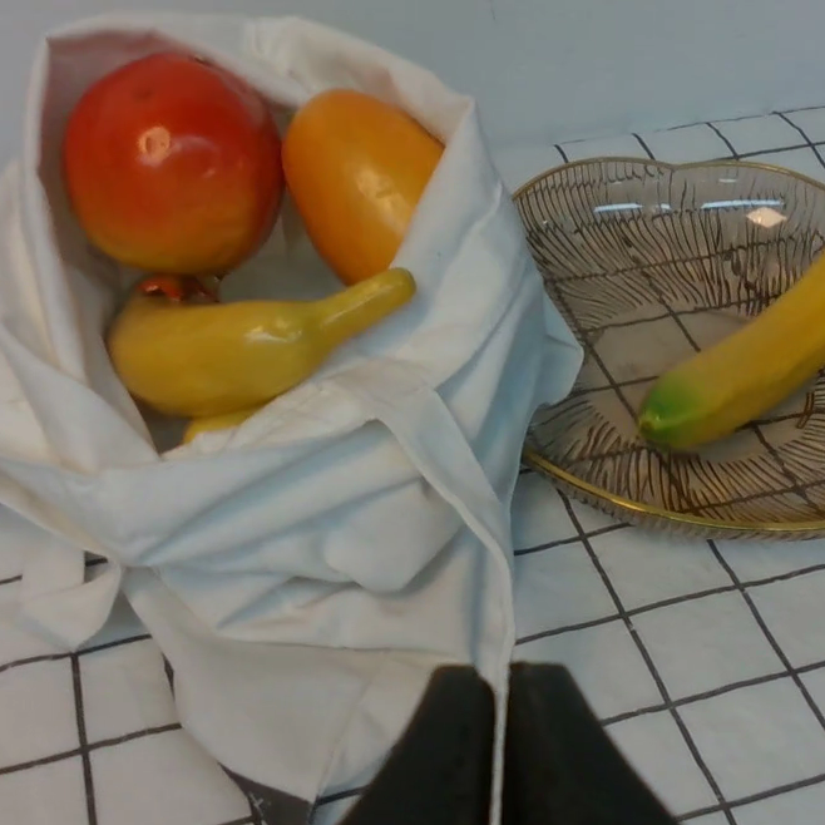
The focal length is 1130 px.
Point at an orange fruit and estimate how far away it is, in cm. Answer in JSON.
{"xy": [357, 177], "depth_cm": 37.9}
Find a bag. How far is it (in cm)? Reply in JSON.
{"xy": [300, 503], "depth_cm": 35.1}
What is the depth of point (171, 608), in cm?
38.1
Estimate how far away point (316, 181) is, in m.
0.39
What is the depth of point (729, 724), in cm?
38.5
